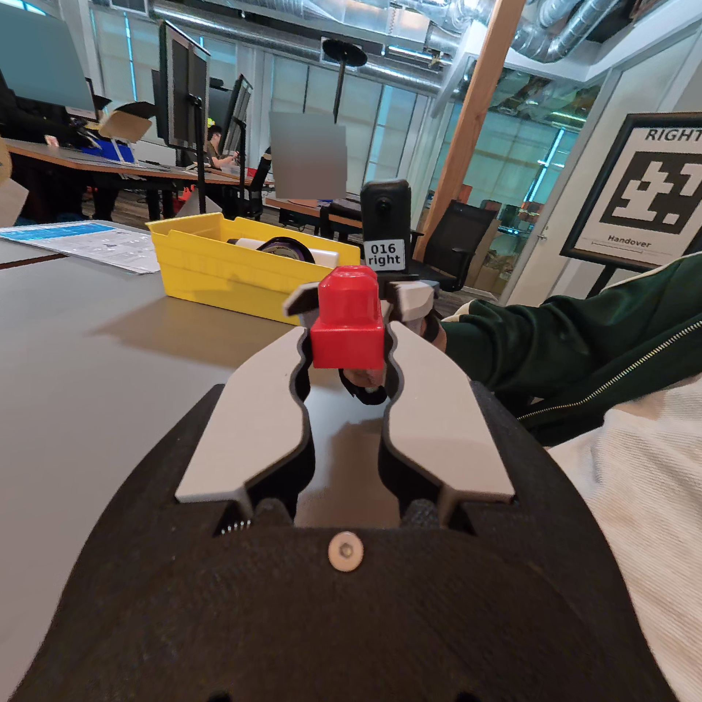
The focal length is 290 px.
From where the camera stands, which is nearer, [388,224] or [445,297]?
[388,224]

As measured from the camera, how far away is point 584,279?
8.227 feet

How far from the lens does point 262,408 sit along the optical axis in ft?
0.274

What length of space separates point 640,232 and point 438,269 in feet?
6.293

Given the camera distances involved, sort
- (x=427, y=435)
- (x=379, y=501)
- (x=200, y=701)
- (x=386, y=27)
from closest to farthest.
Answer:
(x=200, y=701) → (x=427, y=435) → (x=379, y=501) → (x=386, y=27)

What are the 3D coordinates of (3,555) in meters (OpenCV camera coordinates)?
(-0.179, 0.105, 0.152)

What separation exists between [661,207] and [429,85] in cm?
594.0

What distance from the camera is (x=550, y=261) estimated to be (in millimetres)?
3155

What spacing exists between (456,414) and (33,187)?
9.220ft

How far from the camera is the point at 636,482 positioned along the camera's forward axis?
0.223 m

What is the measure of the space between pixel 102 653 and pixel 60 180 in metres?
3.081

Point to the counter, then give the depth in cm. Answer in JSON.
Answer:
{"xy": [95, 380], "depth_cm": 26.9}

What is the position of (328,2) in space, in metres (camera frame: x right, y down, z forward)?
(-0.295, -4.503, 3.808)

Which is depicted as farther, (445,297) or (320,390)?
(445,297)

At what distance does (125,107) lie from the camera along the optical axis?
190.5cm

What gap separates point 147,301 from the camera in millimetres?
418

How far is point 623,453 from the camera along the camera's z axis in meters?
0.240

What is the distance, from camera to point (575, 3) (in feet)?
8.281
